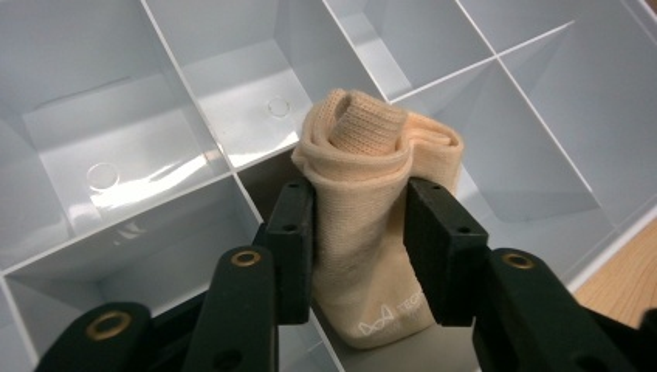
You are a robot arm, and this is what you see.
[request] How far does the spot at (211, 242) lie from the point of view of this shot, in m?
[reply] 0.146
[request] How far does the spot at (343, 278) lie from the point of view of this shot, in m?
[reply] 0.095
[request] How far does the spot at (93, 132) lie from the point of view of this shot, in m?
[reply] 0.147
